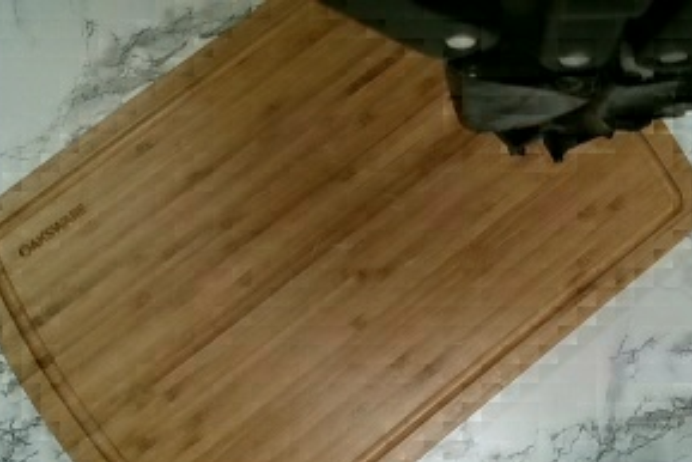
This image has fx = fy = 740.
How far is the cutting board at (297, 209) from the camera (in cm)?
47.8
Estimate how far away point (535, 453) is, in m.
0.459
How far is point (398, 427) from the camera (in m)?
0.447
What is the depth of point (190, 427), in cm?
44.7
